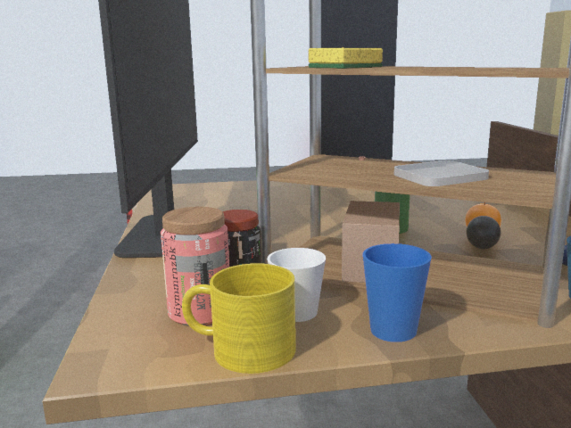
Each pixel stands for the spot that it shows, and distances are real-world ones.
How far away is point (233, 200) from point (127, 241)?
1.107 feet

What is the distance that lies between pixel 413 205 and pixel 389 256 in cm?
54.5

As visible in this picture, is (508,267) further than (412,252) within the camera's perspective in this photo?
Yes

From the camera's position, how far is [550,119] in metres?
2.512

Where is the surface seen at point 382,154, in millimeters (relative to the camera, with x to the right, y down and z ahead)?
(430, -263, 2380)

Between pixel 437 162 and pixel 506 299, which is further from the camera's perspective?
pixel 437 162

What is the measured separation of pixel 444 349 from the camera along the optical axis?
60.0cm

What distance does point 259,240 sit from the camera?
726 mm

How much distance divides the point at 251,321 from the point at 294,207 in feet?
2.099

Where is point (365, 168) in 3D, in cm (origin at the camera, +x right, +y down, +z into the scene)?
(12.1, -7.0, 81.5)

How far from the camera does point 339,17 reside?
219.4 centimetres

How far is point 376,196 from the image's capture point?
0.996 m

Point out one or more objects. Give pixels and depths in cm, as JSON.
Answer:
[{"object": "mug", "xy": [249, 319], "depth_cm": 55.1}, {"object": "cup", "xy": [395, 289], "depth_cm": 59.2}]

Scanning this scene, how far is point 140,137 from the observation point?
0.758m

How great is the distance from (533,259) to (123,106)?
65.8cm

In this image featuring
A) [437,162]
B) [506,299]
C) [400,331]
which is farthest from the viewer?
[437,162]

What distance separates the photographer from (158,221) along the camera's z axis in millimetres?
969

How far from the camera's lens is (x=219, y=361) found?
0.587m
